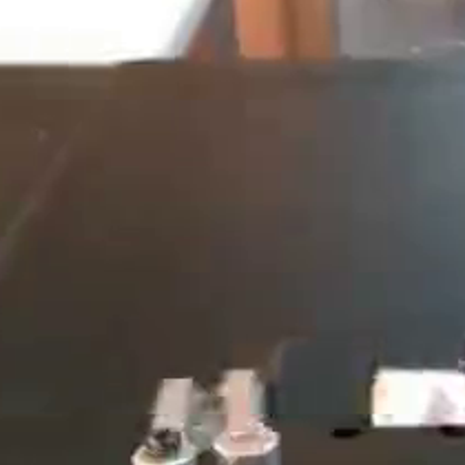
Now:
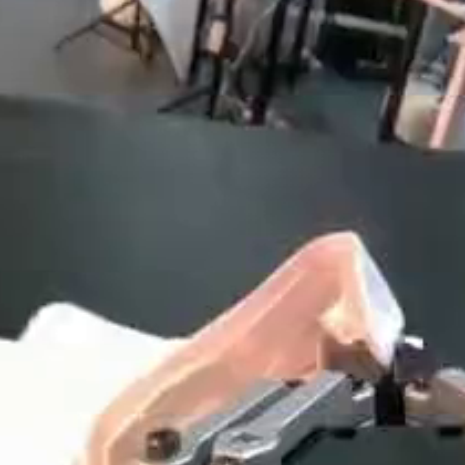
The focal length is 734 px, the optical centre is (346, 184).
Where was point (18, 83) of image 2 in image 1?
[362, 32]
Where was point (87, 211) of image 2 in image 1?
out of view
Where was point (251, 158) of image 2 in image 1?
out of view
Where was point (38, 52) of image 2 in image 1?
out of view
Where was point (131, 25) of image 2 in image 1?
out of view
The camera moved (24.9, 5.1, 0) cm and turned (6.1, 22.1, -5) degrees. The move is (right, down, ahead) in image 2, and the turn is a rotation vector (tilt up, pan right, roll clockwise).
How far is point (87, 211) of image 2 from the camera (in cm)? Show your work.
Match in image 1: out of view, so can't triangulate
Depth by eye ≈ 44.8 cm
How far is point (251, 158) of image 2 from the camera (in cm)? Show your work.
Match in image 1: out of view, so can't triangulate
Depth by eye ≈ 58.1 cm
